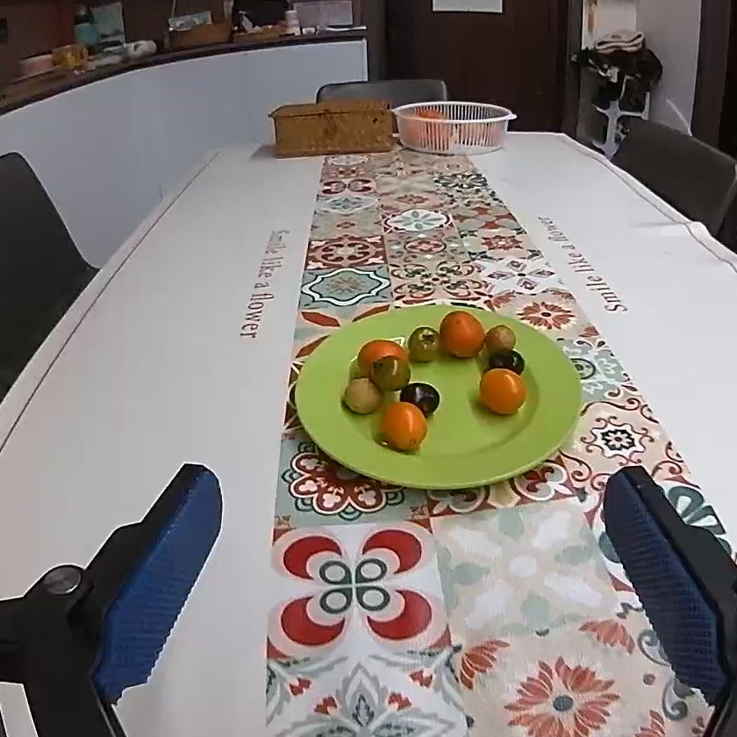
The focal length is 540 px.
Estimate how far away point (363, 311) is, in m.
0.54
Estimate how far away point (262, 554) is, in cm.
29.9
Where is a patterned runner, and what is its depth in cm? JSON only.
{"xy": [474, 697], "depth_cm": 22.2}
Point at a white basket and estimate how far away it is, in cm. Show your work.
Location: (430, 126)
Endpoints: (397, 128), (506, 128)
Apparent size = 506 - 397 = 109 px
Actual size: about 23.3 cm
Depth = focal length * actual size / apparent size = 540 * 23.3 / 109 = 115.4 cm
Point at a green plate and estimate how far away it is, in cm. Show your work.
Location: (469, 447)
Endpoints: (295, 397), (581, 397)
Apparent size = 581 - 295 = 286 px
Actual size: about 21.5 cm
Depth = focal length * actual size / apparent size = 540 * 21.5 / 286 = 40.6 cm
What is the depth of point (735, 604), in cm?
6.6
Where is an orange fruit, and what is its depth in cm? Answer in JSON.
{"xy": [401, 419], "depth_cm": 36.1}
